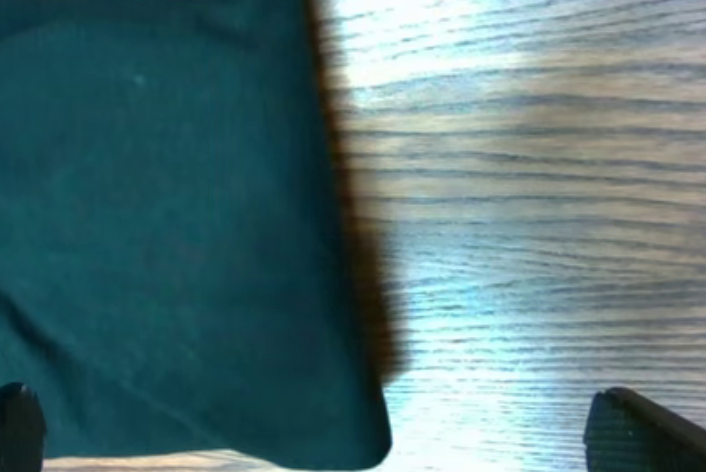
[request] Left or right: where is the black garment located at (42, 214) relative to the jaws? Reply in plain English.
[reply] To reach the black garment located at (42, 214), the hand has to go left.
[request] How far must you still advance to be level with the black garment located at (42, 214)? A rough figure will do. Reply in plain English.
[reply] In the pointing direction, the distance still to close between the jaws and the black garment located at (42, 214) is 13 cm.
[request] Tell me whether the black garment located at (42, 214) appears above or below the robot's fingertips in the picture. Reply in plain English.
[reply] In the picture, the black garment located at (42, 214) is above the robot's fingertips.
